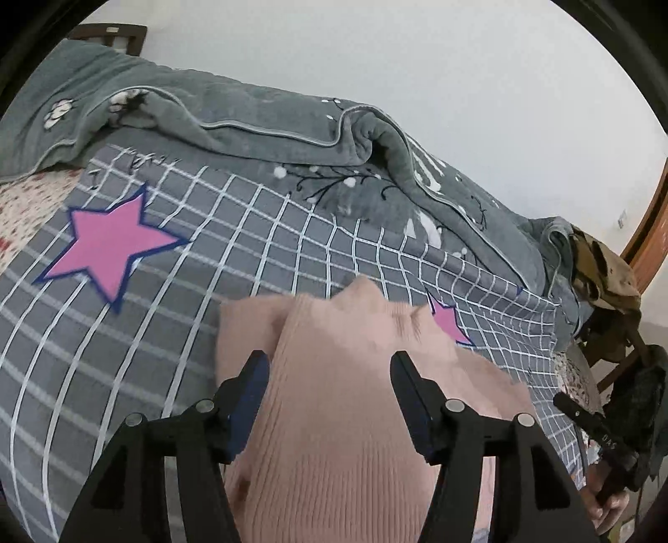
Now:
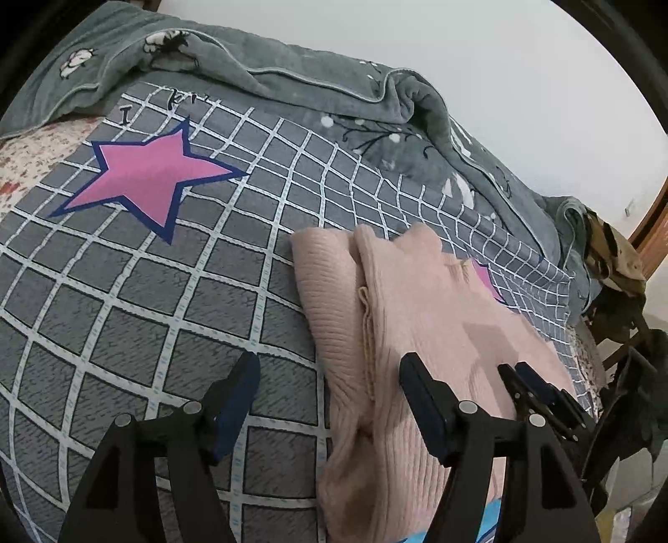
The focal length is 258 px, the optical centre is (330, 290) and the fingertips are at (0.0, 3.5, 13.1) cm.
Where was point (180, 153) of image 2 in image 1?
[135, 223]
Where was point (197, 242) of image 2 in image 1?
[139, 314]
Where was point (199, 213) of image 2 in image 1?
[144, 285]
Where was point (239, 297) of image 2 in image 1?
[164, 365]
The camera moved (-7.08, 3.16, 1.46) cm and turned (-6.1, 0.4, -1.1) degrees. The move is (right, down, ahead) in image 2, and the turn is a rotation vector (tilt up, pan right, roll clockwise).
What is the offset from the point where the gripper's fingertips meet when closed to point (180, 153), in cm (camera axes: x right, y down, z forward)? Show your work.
Same point in image 1: (135, 223)
Lens distortion: too large to triangulate
Depth by eye ≈ 19.8 cm
Right of the camera ≈ -14.9 cm
Down from the camera ≈ -13.7 cm
Offset = (right, down, depth) − fingertips = (-14.9, -13.7, 19.8) − (0.0, 3.5, 13.1) = (-14.9, -17.2, 6.7) cm
Between the fingers? no
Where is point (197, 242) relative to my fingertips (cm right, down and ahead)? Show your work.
Same point in image 1: (139, 314)
Lens distortion: too large to triangulate
Depth by eye ≈ 15.5 cm
Right of the camera ≈ -8.9 cm
Down from the camera ≈ -3.2 cm
Offset = (right, down, depth) − fingertips = (-8.9, -3.2, 15.5) − (0.0, 3.5, 13.1) = (-8.9, -6.7, 2.4) cm
Between the fingers? no
